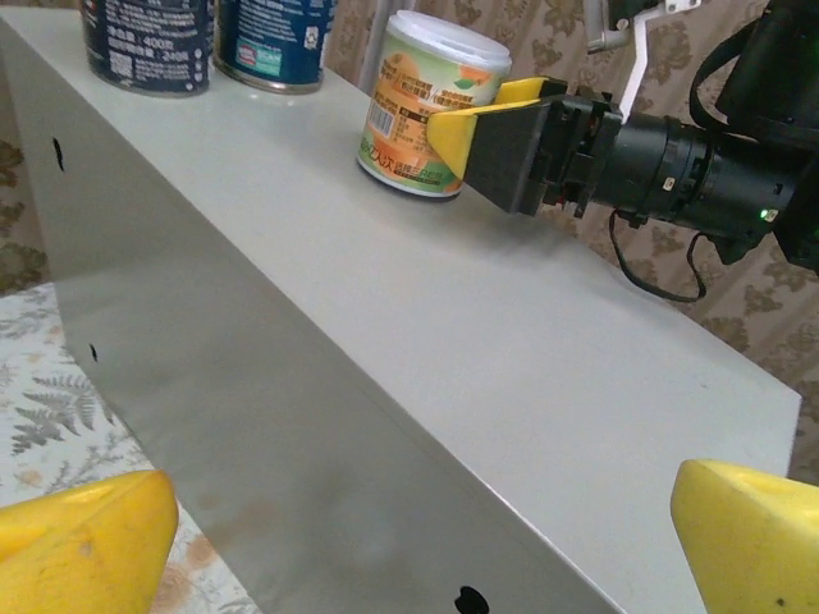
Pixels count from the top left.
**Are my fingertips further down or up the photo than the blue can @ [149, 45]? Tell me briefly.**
In the photo, the fingertips appear further down.

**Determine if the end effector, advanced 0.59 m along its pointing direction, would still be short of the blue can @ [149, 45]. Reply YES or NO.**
NO.

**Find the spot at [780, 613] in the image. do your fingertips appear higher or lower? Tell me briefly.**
The fingertips are higher in the image.

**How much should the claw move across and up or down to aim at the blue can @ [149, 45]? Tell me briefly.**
It needs 0.157 m left and 0.084 m up.

